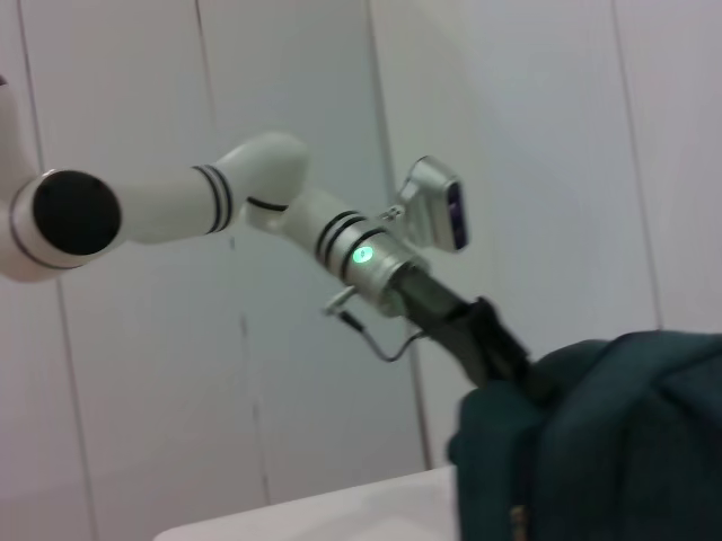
Prompt: In the actual world, the spot at (69, 154) is how far from the spot at (51, 490)? Reply in plain English.
Response: About 69 cm.

Prompt: How far does the camera sit from the spot at (51, 490)? Reply in plain English.
Response: Estimated at 140 cm.

Prompt: Between the spot at (498, 165) and the spot at (35, 131), what's closest to the camera? Reply in plain English.
Response: Closer: the spot at (498, 165)

Prompt: Checking: how far is the spot at (608, 44) from my camera right now? Reply in plain English.
Response: About 78 cm.

Prompt: Guess how far the spot at (69, 154) is from the lens. Reply in plain English.
Response: About 141 cm from the camera.

Prompt: How far do you reckon the spot at (108, 295) is from the spot at (35, 131)? Reply in plain English.
Response: Around 36 cm.

